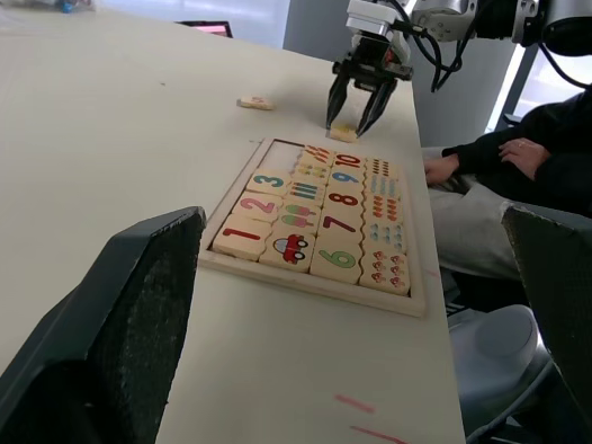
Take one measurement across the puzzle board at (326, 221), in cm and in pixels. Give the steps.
True size ≈ 13.3 cm
Edges: (224, 198), (416, 241)
Apparent size = sqrt((416 - 224)^2 + (241 - 198)^2) = 197 px
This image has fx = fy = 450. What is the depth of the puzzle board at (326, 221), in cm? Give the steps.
Distance = focal length * true size / apparent size = 450 * 13.3 / 197 = 30.4 cm
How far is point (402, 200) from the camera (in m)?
0.351
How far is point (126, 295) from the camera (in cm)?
6.3
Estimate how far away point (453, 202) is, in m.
0.986
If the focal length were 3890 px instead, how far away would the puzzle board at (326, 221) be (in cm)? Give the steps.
Distance = focal length * true size / apparent size = 3890 * 13.3 / 197 = 262.6 cm
